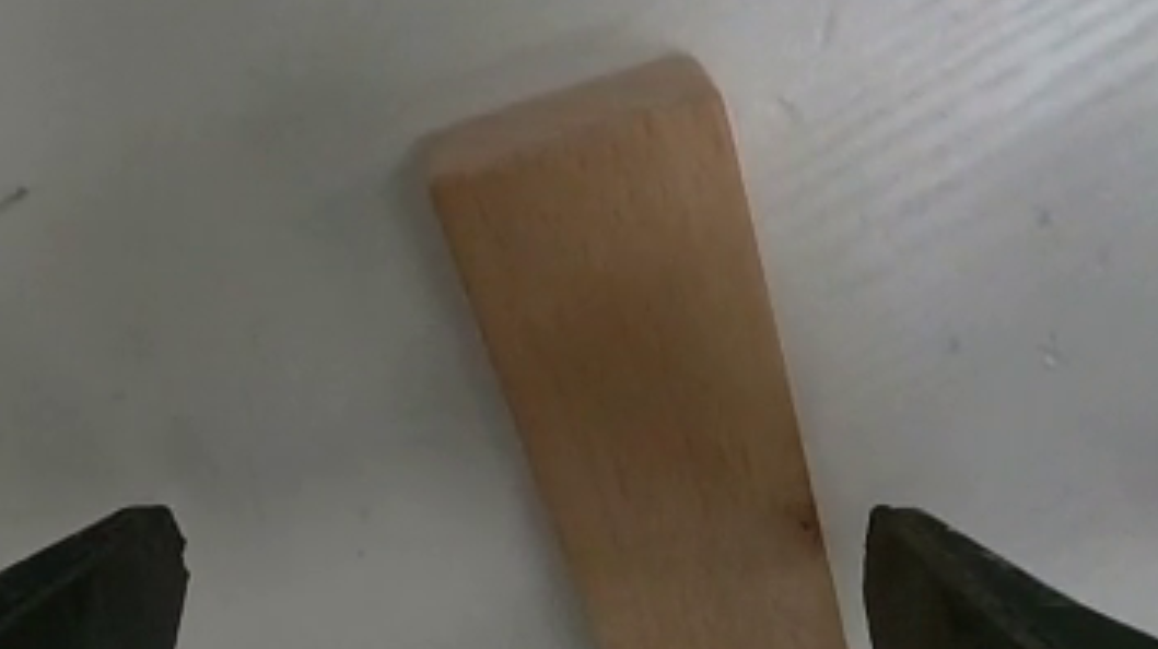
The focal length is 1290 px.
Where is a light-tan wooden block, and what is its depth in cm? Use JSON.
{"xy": [595, 214], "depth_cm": 12.6}
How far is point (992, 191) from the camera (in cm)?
14.4
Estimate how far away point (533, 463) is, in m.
0.141
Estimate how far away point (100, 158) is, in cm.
13.2
